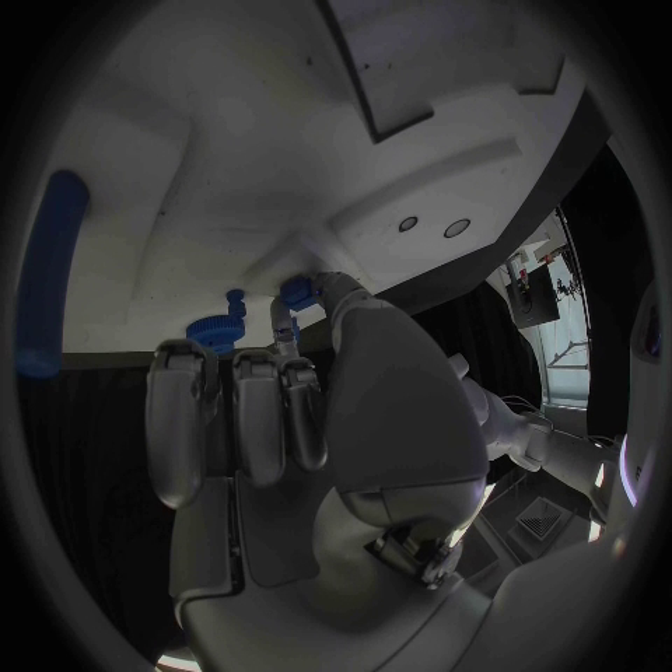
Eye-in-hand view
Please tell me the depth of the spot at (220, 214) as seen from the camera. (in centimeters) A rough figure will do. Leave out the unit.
7
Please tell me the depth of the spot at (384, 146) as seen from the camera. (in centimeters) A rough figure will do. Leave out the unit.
6
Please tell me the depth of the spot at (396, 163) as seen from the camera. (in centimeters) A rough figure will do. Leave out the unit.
7
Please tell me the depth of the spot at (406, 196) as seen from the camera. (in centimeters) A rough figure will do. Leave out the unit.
8
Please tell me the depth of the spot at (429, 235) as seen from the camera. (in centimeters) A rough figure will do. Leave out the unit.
12
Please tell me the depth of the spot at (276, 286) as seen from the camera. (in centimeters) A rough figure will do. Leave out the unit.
13
